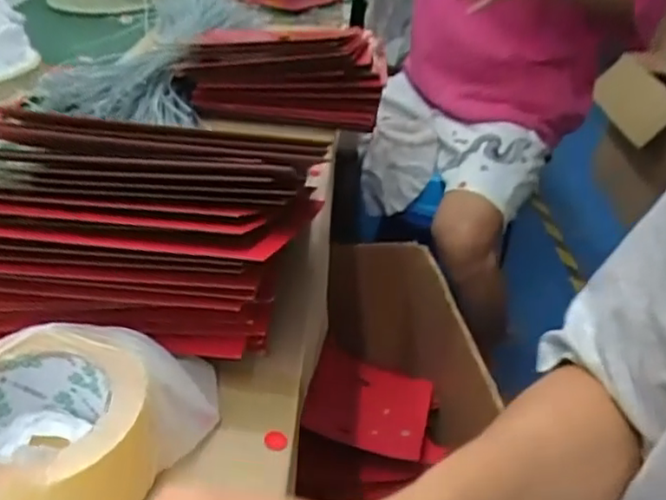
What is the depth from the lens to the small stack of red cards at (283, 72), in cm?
75.6
